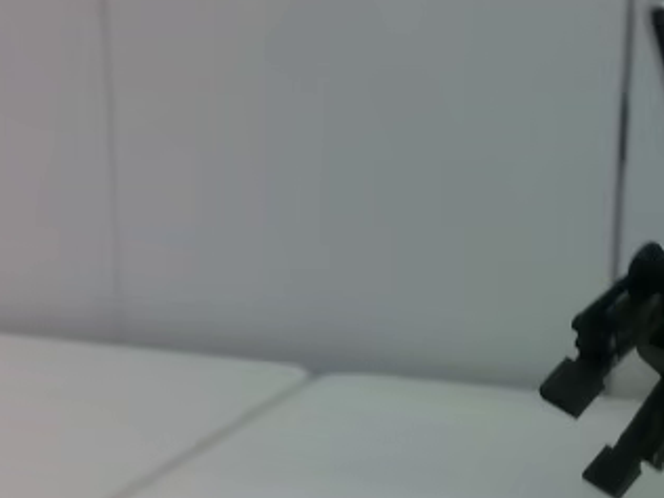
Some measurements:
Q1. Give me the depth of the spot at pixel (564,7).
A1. That's 801 mm.

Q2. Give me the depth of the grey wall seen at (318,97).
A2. That's 868 mm.

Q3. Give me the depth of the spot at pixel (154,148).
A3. That's 915 mm.

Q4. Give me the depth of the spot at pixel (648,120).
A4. That's 793 mm.

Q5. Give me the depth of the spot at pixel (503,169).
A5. That's 831 mm.

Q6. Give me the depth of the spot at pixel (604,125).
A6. That's 803 mm.

